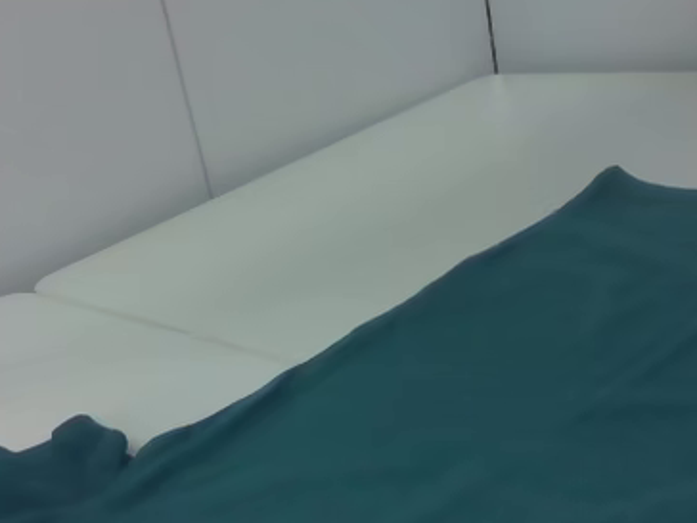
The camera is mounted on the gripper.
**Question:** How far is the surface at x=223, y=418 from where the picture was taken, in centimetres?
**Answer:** 61.7 cm

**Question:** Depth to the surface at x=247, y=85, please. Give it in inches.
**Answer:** 42.3 in

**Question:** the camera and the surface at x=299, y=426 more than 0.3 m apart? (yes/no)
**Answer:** Yes

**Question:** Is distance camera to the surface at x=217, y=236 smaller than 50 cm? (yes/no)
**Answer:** No

